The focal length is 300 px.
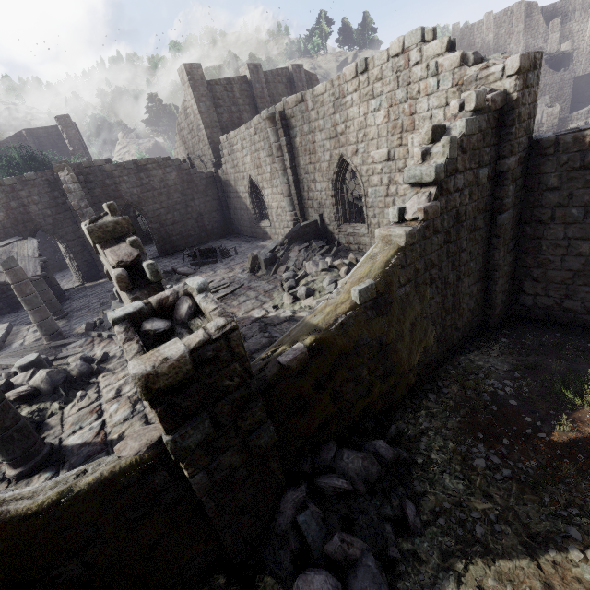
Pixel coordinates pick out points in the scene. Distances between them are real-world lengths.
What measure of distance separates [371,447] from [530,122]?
9.26 meters

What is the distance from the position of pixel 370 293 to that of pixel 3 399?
283 inches

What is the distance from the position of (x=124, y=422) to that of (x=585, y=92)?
7532 centimetres

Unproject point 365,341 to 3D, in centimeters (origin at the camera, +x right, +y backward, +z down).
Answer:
(154, -642, 101)

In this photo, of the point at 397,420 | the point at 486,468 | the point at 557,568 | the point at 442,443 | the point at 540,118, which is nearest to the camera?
the point at 557,568

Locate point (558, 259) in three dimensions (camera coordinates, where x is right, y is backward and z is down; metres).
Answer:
(7.95, -8.91, -1.07)

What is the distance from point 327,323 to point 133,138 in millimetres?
90087

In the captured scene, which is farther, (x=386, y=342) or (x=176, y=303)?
(x=386, y=342)

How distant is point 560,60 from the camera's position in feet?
156

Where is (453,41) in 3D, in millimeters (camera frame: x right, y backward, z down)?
(4459, -8320, -7163)

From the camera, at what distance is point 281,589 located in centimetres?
479

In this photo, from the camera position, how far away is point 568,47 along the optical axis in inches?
1762

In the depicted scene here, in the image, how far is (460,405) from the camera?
7414mm

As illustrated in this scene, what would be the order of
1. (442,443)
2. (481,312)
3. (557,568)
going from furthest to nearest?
(481,312) > (442,443) > (557,568)

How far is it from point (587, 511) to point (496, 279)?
6.01 meters

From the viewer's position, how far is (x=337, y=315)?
6016mm

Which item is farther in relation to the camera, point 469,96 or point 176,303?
point 469,96

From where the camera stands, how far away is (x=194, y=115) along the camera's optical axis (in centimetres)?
2181

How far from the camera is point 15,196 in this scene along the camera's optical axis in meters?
16.8

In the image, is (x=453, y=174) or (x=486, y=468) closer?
(x=486, y=468)

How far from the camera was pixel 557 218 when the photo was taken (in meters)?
8.52

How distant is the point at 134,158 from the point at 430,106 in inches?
3126

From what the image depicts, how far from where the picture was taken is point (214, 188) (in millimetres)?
23047
